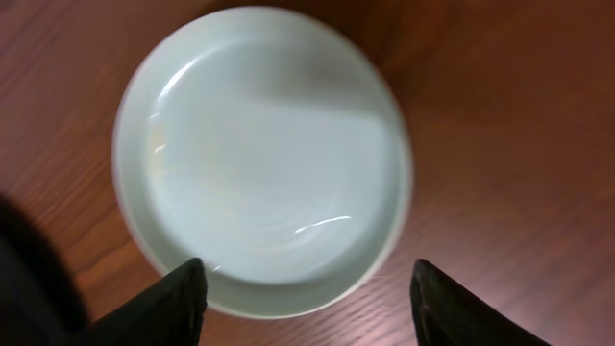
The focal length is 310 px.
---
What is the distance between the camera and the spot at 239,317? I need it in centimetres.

23 cm.

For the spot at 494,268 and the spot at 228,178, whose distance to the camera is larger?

The spot at 228,178.

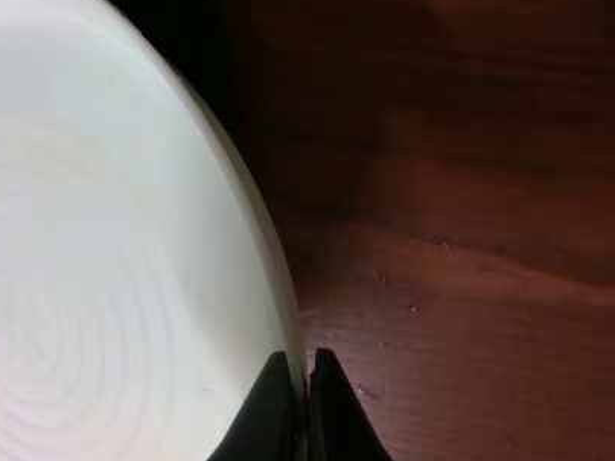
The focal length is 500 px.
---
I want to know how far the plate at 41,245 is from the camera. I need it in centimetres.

14 cm.

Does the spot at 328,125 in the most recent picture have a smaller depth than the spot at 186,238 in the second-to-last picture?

Yes.

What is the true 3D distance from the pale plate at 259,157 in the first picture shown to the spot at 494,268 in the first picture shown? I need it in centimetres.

16 cm.

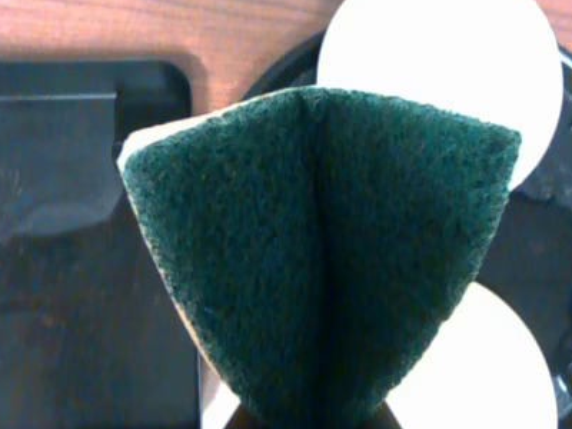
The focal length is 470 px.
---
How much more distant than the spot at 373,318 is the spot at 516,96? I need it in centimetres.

28 cm.

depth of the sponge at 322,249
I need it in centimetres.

8 cm.

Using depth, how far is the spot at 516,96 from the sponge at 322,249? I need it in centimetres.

34 cm.

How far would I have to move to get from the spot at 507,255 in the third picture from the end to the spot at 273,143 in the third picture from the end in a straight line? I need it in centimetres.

15 cm.

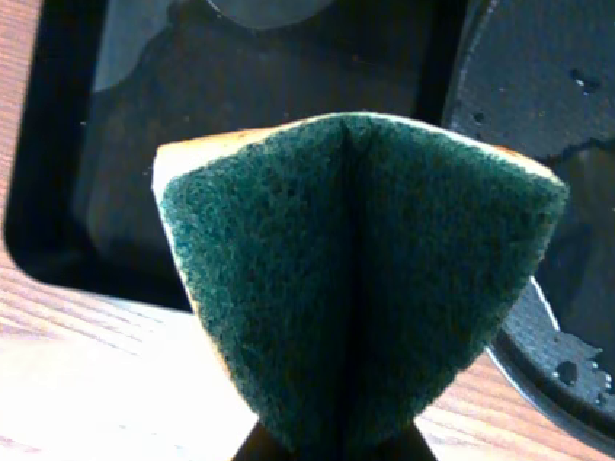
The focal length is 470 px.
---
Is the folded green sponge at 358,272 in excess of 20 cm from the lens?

No.

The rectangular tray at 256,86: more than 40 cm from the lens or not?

No.

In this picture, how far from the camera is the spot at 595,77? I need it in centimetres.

25 cm.

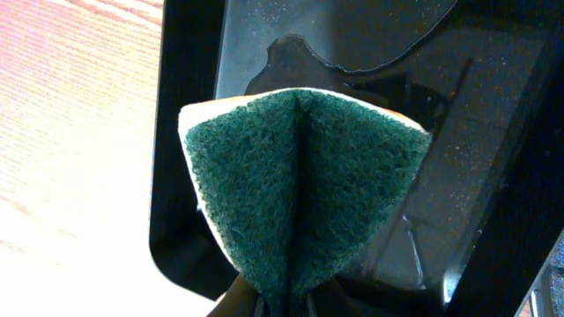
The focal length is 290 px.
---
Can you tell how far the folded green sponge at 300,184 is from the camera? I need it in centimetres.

8 cm.

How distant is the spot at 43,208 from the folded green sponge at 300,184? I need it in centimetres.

29 cm.

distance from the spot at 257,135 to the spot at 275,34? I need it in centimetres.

12 cm.

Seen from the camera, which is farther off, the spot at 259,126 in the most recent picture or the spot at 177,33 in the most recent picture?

The spot at 177,33 in the most recent picture.

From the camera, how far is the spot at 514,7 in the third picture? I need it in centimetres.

34 cm.

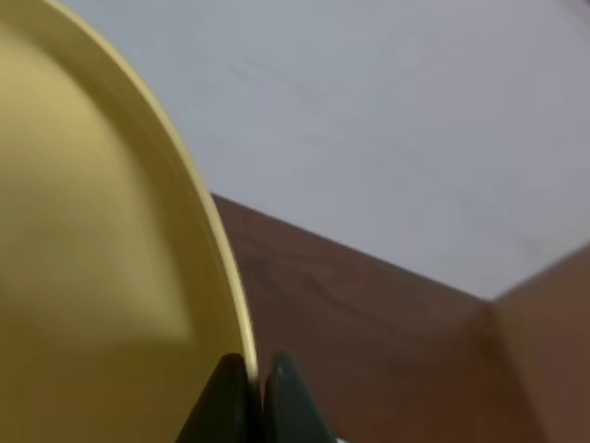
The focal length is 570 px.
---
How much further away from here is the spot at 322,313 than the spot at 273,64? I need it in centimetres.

13 cm.

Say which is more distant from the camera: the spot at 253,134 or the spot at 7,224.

The spot at 253,134.

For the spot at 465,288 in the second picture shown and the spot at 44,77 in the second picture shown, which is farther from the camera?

The spot at 465,288 in the second picture shown.

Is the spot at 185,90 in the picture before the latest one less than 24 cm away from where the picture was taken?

Yes.

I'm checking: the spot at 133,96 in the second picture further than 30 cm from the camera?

No.

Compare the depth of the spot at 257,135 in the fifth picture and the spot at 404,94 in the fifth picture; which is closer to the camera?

The spot at 257,135 in the fifth picture.

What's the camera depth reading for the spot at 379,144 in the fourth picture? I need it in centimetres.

7 cm.

